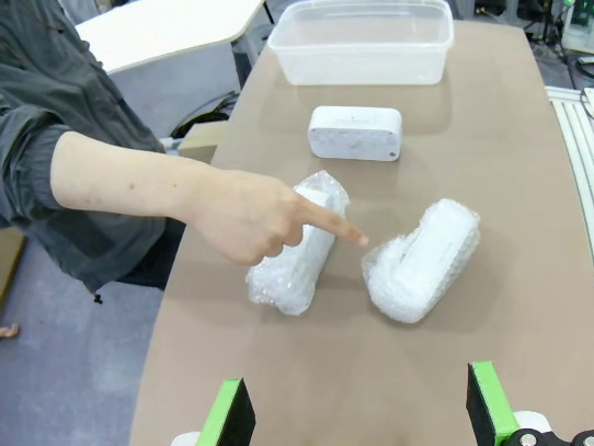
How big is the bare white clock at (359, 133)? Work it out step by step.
Physical size ≈ 13.5 cm
Edge pixels: (308, 131), (401, 135)
Size in the image = √((401 − 308)² + (135 − 131)²) = 93 px
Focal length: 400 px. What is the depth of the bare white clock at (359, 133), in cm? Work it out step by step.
Distance = focal length × physical size ÷ size in the image = 400 × 13.5 ÷ 93 = 58.1 cm
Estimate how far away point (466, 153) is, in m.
0.59
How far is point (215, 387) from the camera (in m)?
0.46
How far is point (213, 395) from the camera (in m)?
0.46
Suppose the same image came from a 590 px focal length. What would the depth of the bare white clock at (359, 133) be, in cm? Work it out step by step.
Distance = focal length × physical size ÷ size in the image = 590 × 13.5 ÷ 93 = 85.6 cm
